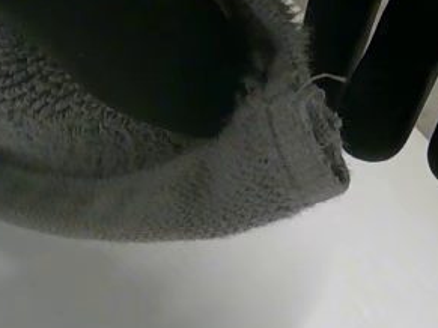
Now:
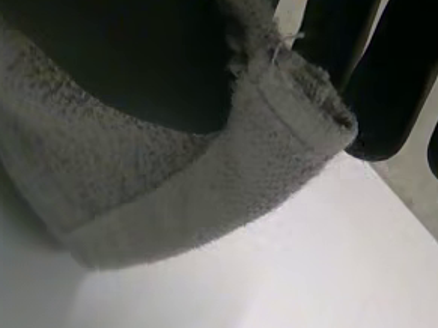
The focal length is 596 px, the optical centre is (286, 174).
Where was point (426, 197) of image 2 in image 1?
out of view
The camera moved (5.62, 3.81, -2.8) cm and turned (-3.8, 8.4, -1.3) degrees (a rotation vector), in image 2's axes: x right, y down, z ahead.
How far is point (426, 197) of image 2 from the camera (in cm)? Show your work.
Same point in image 1: out of view, so can't triangulate
Depth ≈ 69.4 cm
